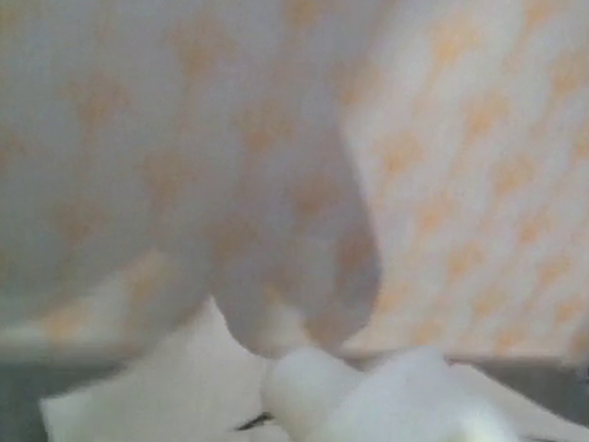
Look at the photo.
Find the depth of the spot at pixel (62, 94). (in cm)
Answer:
Approximately 54.5 centimeters.
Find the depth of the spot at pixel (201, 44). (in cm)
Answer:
Approximately 54.2 centimeters.
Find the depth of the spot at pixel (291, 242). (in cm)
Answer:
Approximately 69.1 centimeters.
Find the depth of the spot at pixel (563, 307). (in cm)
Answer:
Approximately 86.7 centimeters.
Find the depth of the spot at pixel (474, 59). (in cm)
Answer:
Approximately 60.0 centimeters.
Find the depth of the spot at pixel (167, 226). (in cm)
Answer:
Approximately 64.5 centimeters.
